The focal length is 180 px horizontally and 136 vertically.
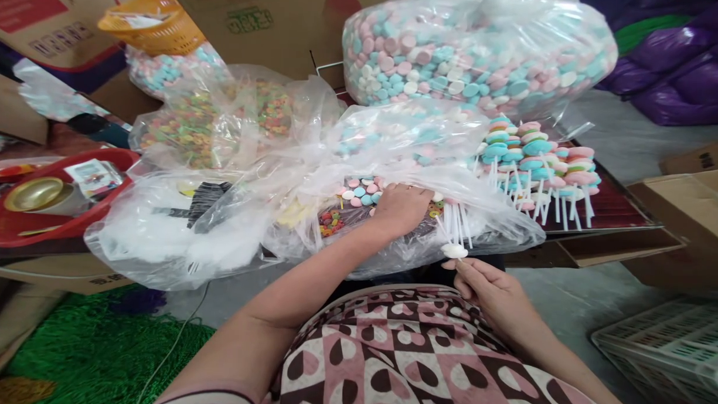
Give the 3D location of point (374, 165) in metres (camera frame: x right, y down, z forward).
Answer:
(0.025, -0.079, 0.304)

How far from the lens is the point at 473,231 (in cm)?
31.2

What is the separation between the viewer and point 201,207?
0.307m

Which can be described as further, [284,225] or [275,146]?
[275,146]

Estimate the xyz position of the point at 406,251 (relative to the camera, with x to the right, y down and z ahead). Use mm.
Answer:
(77, 108, 305)

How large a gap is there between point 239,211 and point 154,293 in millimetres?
1252

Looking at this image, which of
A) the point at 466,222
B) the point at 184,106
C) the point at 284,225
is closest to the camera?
the point at 466,222

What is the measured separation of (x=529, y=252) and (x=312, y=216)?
735 millimetres

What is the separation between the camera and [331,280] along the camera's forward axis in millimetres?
239

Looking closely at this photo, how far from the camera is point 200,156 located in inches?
17.72

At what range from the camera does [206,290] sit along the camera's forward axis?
2.961ft

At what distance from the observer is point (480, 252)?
353 mm

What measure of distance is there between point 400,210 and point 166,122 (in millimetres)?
598

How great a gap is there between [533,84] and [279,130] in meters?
0.529

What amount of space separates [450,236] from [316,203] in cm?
25.0

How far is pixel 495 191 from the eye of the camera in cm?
29.5

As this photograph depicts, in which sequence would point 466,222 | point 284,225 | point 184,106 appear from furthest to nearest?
point 184,106
point 284,225
point 466,222

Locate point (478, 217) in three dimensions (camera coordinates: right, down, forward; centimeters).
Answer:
(20.4, 3.5, 32.1)

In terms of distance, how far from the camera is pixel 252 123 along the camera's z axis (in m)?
0.407

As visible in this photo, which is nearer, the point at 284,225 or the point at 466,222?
the point at 466,222

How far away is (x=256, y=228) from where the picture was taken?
0.311 metres

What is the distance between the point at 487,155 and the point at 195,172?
1.651ft
